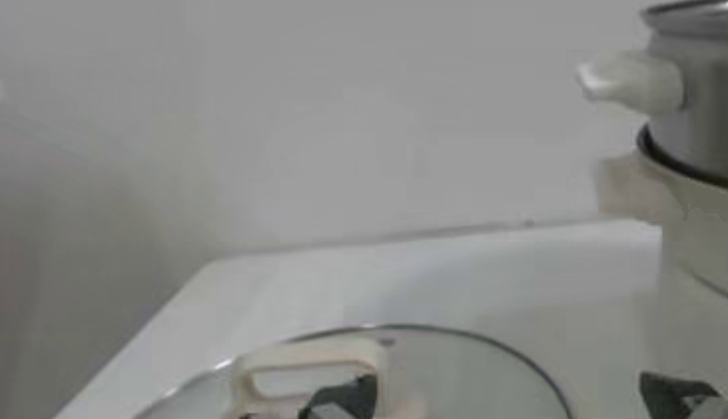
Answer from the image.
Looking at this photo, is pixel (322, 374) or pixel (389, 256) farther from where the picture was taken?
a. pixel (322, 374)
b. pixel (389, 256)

b

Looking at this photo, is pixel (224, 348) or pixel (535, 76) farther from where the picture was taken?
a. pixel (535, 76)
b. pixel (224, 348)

a

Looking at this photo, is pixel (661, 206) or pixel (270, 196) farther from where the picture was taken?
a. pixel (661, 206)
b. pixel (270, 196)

b

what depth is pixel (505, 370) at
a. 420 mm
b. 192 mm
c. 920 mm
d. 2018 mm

a

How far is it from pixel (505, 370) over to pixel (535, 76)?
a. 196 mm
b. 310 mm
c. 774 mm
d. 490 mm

b

